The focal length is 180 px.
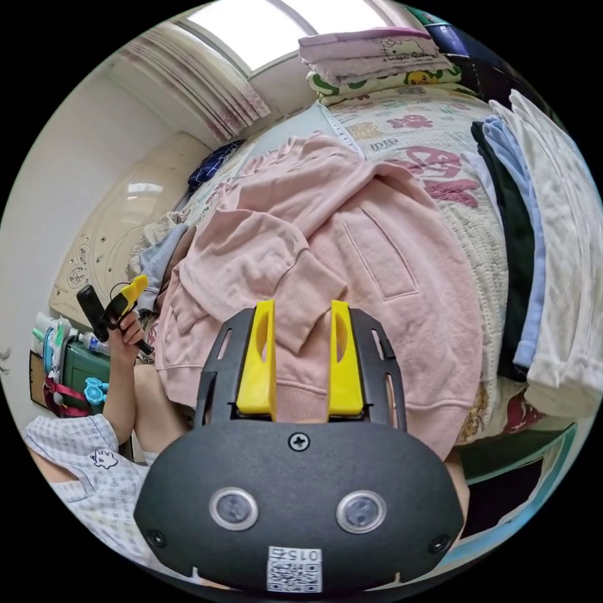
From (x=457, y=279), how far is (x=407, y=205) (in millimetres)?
127

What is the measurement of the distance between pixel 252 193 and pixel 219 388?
0.388m

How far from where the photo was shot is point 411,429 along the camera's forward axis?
0.392ft

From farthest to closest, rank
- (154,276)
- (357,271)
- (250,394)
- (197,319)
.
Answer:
(154,276)
(197,319)
(357,271)
(250,394)

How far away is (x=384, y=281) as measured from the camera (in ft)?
0.566

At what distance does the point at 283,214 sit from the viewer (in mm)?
304

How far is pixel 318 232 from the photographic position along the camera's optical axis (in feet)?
0.819

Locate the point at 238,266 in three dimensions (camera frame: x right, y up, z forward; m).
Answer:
(-0.112, 0.072, 0.306)

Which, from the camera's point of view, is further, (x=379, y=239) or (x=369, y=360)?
(x=379, y=239)

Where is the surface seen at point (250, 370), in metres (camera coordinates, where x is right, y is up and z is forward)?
(-0.021, -0.028, 0.072)

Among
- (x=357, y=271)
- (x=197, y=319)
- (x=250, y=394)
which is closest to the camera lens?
(x=250, y=394)

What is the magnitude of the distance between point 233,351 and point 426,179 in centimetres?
37.8

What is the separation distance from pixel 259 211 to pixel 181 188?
1562 millimetres

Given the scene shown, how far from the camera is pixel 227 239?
0.367 meters

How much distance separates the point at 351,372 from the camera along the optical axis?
71 mm

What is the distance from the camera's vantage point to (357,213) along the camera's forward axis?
0.224 meters

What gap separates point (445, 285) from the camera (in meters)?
0.150

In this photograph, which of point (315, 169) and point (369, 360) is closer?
point (369, 360)

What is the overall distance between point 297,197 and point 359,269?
21.1 centimetres

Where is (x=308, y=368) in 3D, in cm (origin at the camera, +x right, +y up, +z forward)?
(1.0, -6.9, 18.9)

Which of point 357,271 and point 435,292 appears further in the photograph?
point 357,271

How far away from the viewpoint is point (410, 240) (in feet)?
0.602

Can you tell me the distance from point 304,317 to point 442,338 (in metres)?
0.150
